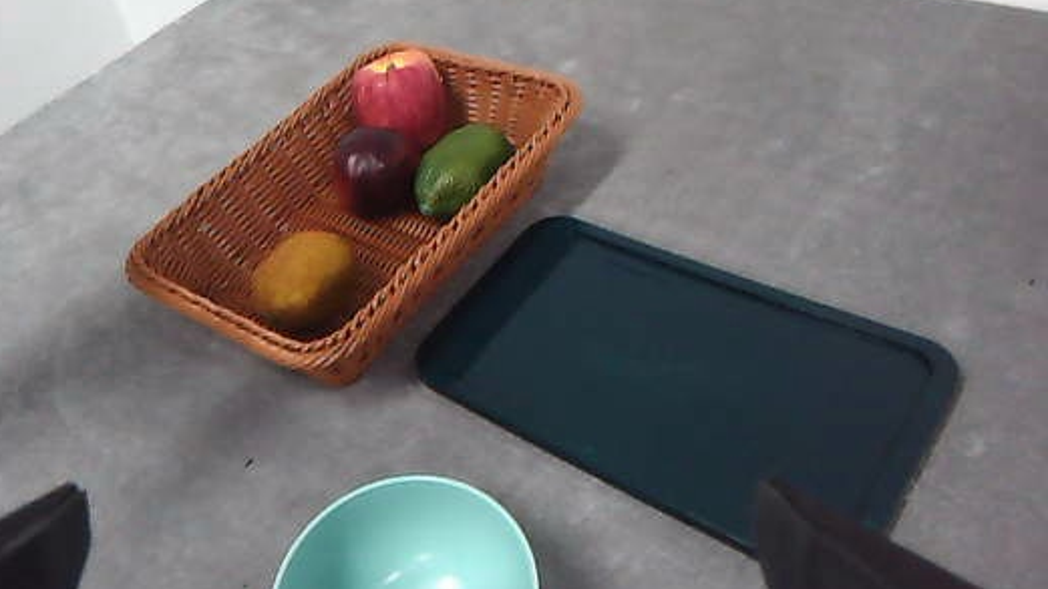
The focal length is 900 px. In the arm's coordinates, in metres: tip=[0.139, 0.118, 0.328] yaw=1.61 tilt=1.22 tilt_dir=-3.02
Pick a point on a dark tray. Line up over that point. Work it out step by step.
Dark tray: pixel (682, 380)
Where the gripper would land: below the image
Offset right in the image ≈ 0.085 m
Offset up in the image ≈ 0.273 m
Image right, in the arm's axes = (cos(yaw), sin(yaw)) = (cos(1.61), sin(1.61)) = (-0.039, 0.999)
Image up, in the arm's axes = (-sin(yaw), cos(yaw)) = (-0.999, -0.039)
Move = offset right * image right + offset up * image up = 0.085 * (-0.039, 0.999) + 0.273 * (-0.999, -0.039) = (-0.276, 0.074) m
Goal = tip + move = (0.139, 0.118) + (-0.276, 0.074) = (-0.137, 0.192) m
Length of the move = sqrt((-0.276)^2 + 0.074^2) = 0.286 m
Lined up already (within 0.02 m)? 0.286 >= 0.02, so no
